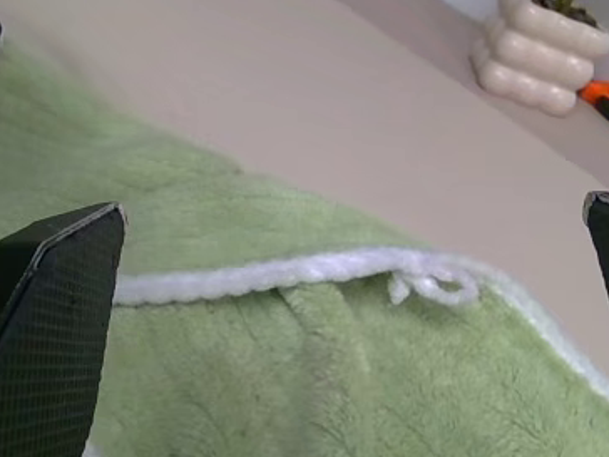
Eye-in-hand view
> From the point at (x=19, y=400), how far is the green cloth at (x=315, y=421)?
A) 16.1cm
B) 33.0cm
A
> depth of the point at (x=265, y=171)
A) 8.9cm
B) 33.1cm
C) 17.2cm
B
> The green cloth at (x=315, y=421) and the point at (x=178, y=178): which one is nearer to the camera?
A) the point at (x=178, y=178)
B) the green cloth at (x=315, y=421)
B
> Please give distance of the point at (x=435, y=375) from the point at (x=34, y=139).
A) 20.1cm
B) 9.4cm
C) 13.7cm
A
> What distance separates the point at (x=19, y=400) from the camera?
A) 2.2cm
B) 3.8cm
C) 6.6cm
D) 1.2cm
C
> Range to the point at (x=506, y=387)?
A) 26.1cm
B) 17.7cm
C) 12.0cm
A
